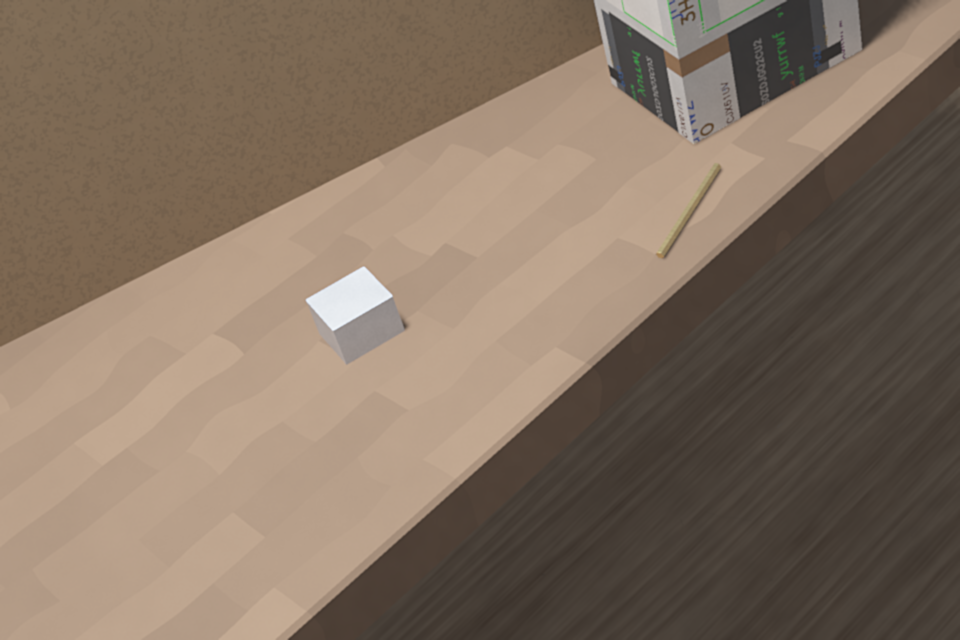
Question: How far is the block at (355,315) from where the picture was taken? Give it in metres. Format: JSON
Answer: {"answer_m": 0.667}

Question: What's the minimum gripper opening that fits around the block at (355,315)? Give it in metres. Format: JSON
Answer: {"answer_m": 0.034}

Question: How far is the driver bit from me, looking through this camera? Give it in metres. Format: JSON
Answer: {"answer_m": 0.693}

